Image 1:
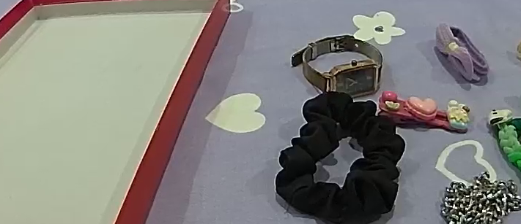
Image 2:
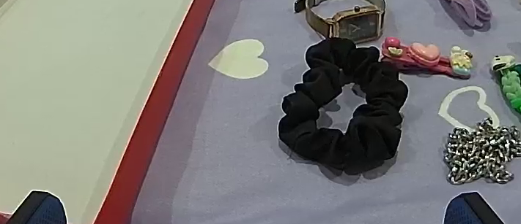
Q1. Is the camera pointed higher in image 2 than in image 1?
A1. no

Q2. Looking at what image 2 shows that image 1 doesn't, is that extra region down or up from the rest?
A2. down

